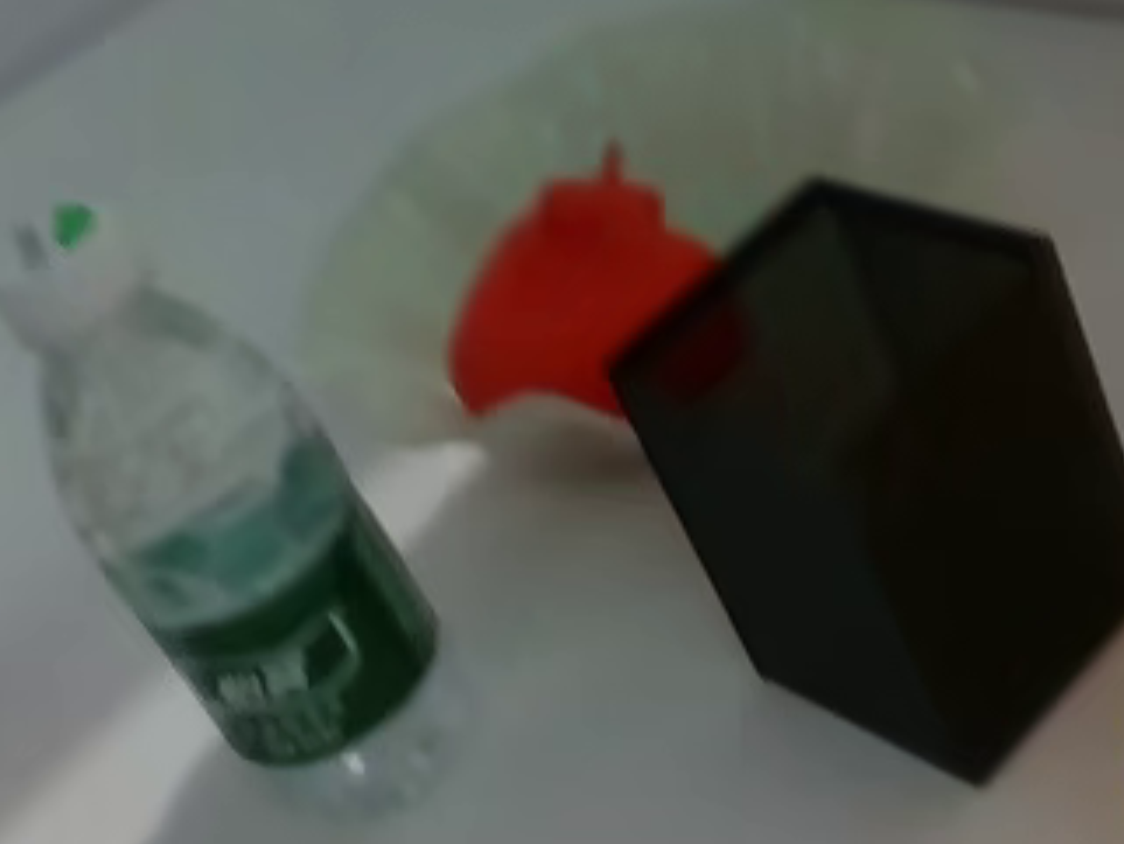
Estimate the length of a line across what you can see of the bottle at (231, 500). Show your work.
Real size ≈ 5.8 cm
Edges: (111, 581), (326, 438)
Apparent size = √((326 - 111)² + (581 - 438)²) = 258 px
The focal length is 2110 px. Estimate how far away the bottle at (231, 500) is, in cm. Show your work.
Depth = focal length × real size / apparent size = 2110 × 5.8 / 258 = 47.4 cm
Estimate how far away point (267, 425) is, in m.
0.483
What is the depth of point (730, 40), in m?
0.701
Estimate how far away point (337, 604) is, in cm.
49.7
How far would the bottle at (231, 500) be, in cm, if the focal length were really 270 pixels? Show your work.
Depth = focal length × real size / apparent size = 270 × 5.8 / 258 = 6.1 cm
